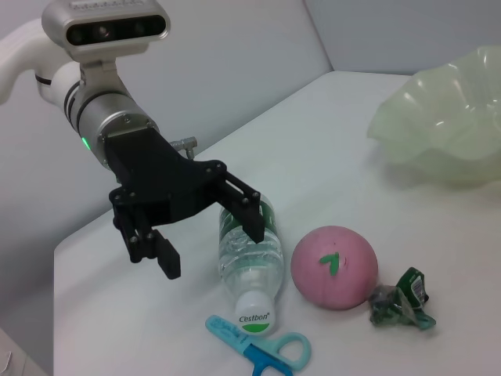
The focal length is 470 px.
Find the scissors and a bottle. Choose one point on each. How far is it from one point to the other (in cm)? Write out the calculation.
Scissors: at (260, 350), depth: about 37.5 cm
Bottle: at (251, 266), depth: about 39.9 cm
Difference in the image plane: about 6.2 cm
Depth difference = 39.9 - 37.5 = 2.4 cm
Distance = sqrt(difference in the image plane^2 + depth difference^2) = sqrt(6.2^2 + 2.4^2) = 6.6 cm
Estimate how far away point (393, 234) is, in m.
0.430
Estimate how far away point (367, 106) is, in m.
0.693
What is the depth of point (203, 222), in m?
0.625
